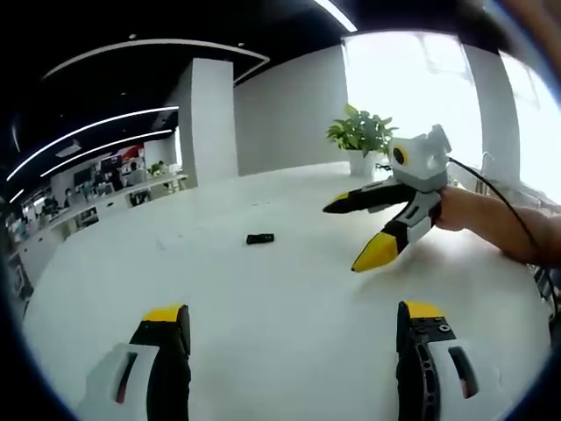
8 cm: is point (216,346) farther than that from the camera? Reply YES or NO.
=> YES
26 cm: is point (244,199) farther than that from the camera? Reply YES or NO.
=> YES
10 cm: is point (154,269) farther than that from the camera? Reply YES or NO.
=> YES
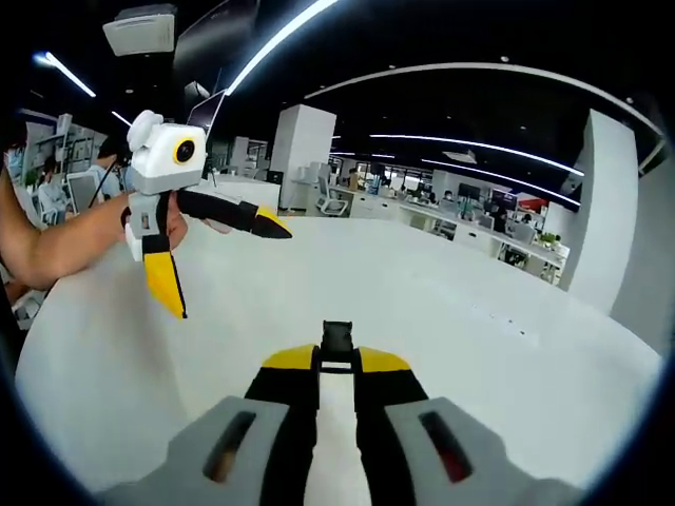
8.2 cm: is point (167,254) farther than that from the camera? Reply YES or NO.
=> YES
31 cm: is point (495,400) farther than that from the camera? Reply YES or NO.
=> NO
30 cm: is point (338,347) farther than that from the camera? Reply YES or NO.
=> NO
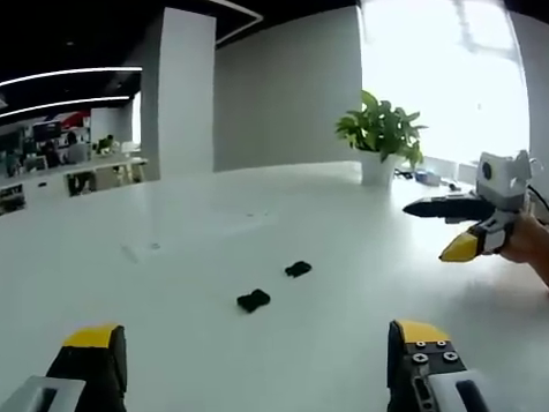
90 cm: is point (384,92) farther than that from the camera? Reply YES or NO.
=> YES
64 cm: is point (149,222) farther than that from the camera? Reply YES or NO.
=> NO
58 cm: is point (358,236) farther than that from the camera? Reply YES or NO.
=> NO
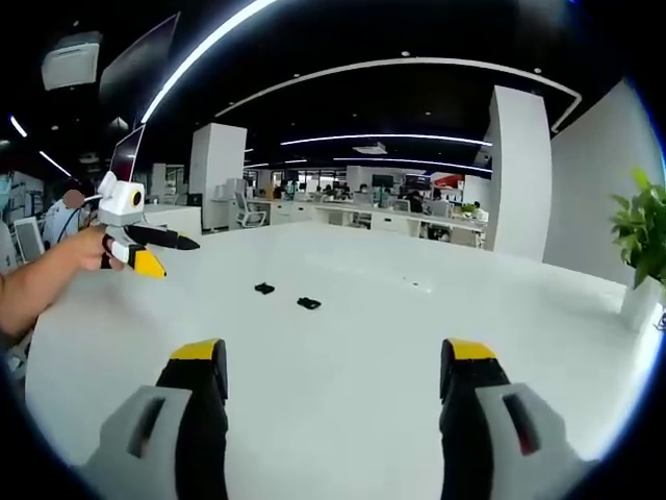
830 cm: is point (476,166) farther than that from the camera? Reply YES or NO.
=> NO
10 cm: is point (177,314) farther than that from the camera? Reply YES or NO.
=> YES
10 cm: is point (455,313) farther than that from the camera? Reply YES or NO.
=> YES
